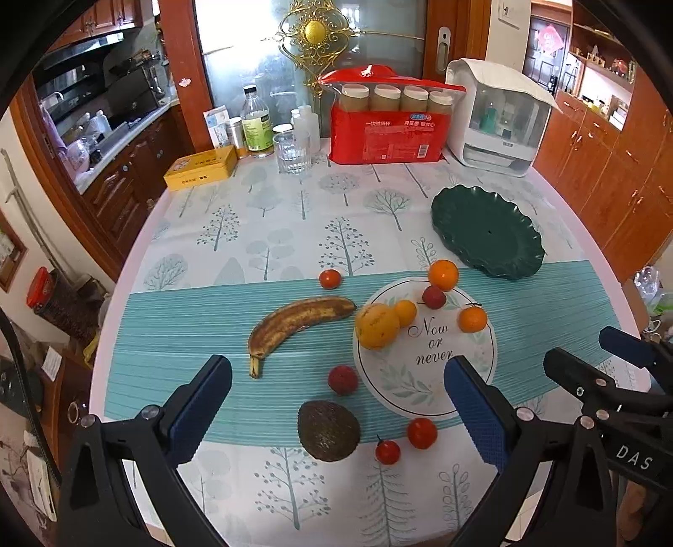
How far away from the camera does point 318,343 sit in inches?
12.73

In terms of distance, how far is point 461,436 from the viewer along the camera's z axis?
24.5cm

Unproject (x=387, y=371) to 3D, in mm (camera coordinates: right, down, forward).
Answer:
(64, 106, 300)

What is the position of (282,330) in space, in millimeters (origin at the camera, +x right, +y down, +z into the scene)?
(-64, 55, 304)

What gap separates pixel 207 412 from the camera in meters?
0.083

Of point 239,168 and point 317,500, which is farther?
point 239,168

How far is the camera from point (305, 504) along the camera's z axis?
208 mm

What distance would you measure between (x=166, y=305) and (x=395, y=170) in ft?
1.795

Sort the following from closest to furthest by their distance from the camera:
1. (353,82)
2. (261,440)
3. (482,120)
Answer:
1. (261,440)
2. (353,82)
3. (482,120)

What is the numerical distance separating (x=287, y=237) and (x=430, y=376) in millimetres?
310

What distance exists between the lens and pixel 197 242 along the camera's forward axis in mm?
432

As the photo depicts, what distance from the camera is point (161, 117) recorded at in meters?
1.331

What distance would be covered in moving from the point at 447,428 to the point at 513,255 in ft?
1.081

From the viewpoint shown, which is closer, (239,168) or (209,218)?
(209,218)

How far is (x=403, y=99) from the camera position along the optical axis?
0.435 meters

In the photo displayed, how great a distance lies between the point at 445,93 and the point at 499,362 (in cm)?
56.2

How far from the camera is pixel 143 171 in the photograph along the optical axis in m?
1.243
